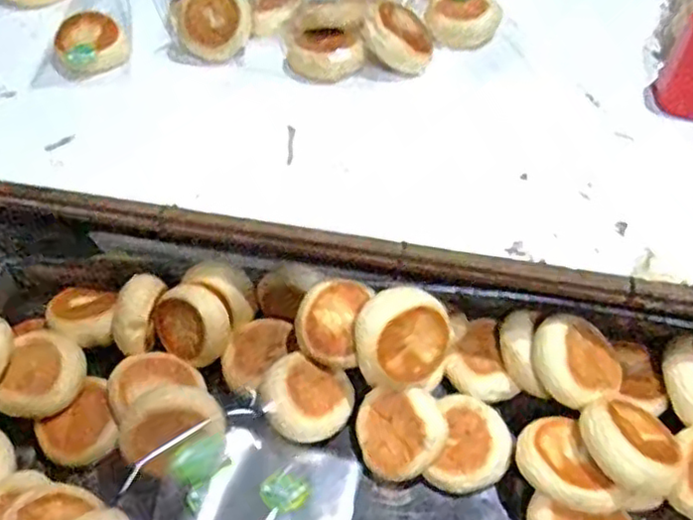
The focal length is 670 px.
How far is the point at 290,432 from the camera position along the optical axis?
0.68 meters

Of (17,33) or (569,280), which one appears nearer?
(569,280)

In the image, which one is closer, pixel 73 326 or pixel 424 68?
pixel 73 326

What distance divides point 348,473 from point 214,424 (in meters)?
0.15

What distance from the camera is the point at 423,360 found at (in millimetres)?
668

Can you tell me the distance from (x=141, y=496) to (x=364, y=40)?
23.87 inches

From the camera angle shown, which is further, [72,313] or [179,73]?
[179,73]

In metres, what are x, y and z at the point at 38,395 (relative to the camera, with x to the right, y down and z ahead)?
(-0.324, 0.143, 0.703)

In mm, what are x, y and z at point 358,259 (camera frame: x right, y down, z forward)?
(13, -1, 689)

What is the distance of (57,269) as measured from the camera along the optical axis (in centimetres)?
87.7

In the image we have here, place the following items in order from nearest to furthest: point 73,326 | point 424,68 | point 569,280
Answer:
point 569,280 < point 73,326 < point 424,68

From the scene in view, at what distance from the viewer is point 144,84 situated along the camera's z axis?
91.0 cm

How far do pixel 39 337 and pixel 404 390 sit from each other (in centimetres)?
41.0

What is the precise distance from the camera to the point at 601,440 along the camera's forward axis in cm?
62.0

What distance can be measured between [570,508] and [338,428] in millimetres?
236

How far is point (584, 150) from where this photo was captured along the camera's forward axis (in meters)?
0.78

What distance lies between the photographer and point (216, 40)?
35.98 inches

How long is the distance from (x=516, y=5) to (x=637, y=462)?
65.6 centimetres

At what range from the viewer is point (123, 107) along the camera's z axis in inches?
34.87

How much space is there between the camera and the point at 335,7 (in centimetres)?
88.0

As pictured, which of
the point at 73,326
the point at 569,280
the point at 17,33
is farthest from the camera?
the point at 17,33

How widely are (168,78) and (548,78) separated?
0.51 metres

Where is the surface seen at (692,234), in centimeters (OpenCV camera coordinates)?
(35.9, -2.6, 69.3)
